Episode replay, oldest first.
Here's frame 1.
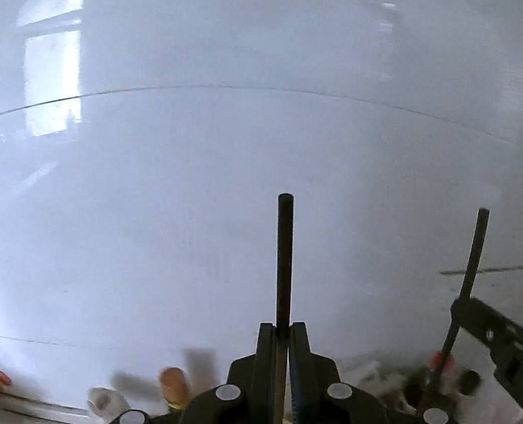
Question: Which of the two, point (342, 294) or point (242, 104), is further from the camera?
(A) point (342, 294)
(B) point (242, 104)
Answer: (A)

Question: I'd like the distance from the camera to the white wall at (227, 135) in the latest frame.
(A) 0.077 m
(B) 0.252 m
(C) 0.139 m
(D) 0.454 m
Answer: (B)

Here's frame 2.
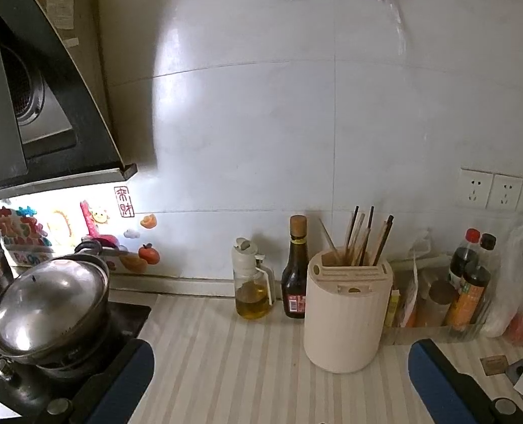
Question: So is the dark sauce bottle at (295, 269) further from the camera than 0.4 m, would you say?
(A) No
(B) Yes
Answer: (B)

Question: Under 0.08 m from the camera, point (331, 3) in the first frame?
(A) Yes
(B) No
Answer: (B)

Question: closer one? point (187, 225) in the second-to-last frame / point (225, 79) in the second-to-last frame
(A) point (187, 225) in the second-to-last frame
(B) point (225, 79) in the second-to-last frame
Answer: (B)

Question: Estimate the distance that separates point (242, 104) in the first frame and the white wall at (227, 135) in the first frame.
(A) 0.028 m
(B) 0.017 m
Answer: (A)

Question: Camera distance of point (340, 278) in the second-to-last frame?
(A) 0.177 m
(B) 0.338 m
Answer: (B)

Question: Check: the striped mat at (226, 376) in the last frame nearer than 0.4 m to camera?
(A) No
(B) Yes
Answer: (A)

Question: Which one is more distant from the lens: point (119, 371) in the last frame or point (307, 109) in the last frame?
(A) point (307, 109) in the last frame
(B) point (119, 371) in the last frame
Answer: (A)

